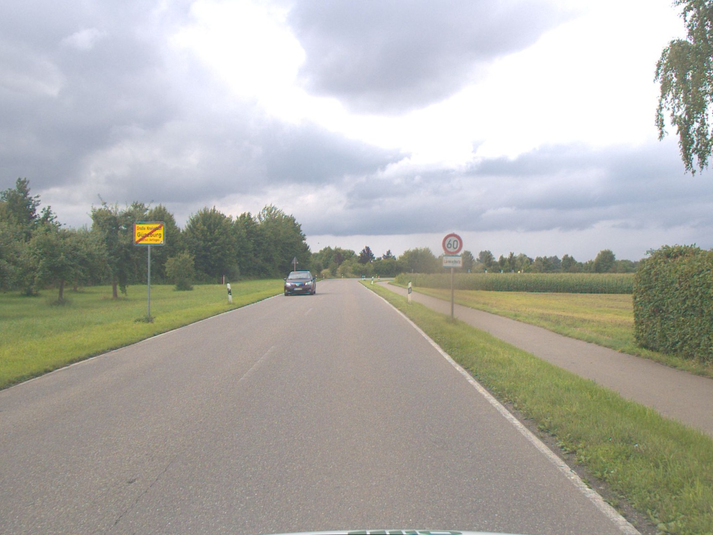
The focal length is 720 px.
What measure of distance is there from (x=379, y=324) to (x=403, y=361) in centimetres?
773

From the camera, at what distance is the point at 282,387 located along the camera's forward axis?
9.26 m

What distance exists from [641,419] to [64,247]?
3888cm

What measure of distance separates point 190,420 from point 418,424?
2287mm

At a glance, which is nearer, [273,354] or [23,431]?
[23,431]

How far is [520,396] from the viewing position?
333 inches

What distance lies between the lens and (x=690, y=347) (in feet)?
51.2

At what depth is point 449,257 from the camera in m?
21.0

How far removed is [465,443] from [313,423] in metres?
1.58

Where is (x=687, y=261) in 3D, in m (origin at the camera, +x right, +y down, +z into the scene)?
(7.62, -0.14, 16.47)

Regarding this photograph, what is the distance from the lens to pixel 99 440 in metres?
6.39

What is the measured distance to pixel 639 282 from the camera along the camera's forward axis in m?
18.3

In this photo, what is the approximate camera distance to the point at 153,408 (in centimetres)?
785

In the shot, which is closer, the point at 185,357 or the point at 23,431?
the point at 23,431

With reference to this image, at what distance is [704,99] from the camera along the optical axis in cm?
1368

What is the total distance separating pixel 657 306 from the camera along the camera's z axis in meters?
17.4

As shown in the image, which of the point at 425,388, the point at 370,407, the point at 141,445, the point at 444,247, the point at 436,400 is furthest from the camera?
the point at 444,247

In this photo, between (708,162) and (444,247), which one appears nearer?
(708,162)

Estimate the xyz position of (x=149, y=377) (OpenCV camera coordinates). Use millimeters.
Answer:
(-2889, 1464, 10120)

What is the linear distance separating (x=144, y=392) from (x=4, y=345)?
857 cm

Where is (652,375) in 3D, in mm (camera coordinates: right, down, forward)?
(5854, 2039, 14171)

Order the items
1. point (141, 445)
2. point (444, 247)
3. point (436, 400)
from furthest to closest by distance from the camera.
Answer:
point (444, 247) → point (436, 400) → point (141, 445)

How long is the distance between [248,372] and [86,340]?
708 cm
